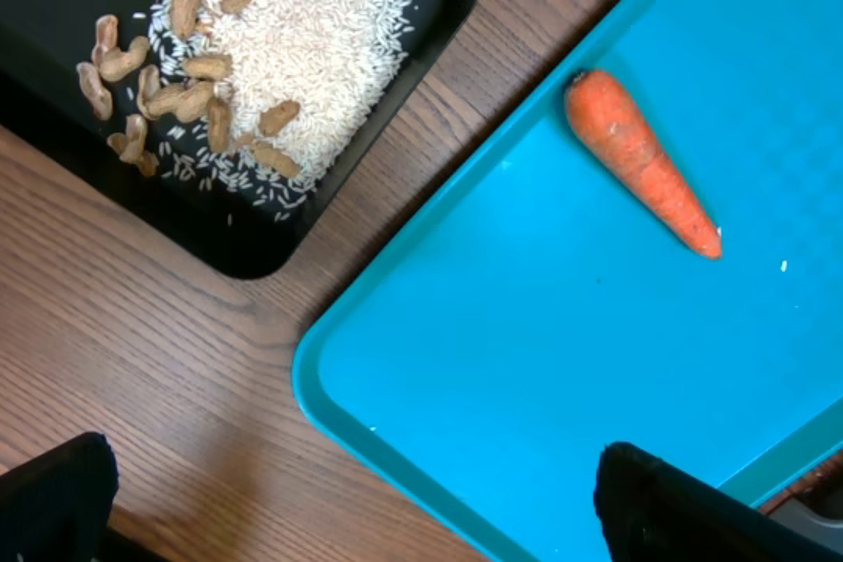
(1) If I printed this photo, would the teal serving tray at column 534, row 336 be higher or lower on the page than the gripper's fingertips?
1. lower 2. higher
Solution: 2
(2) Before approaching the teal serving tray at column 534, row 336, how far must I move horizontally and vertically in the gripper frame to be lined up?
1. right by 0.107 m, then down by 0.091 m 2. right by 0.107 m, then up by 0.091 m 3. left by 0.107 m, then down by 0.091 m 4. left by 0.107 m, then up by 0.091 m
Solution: 1
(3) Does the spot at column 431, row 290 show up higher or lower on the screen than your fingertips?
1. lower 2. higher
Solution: 2
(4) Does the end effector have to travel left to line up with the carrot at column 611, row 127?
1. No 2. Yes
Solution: 1
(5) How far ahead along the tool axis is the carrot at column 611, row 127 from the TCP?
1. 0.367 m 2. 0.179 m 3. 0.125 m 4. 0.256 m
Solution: 2
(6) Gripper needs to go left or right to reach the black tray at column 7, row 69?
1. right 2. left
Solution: 2
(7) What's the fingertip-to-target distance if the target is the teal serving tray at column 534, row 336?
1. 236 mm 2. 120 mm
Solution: 1
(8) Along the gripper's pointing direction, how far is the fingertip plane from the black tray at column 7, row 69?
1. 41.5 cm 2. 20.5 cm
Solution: 2
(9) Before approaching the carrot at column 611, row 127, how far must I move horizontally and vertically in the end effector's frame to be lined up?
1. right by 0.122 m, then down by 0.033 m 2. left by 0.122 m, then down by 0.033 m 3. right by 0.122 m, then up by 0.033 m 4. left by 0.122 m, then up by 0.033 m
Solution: 3
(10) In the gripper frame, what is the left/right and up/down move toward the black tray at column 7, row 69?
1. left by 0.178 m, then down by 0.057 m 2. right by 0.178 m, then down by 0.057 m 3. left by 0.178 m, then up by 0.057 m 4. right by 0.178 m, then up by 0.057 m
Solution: 3
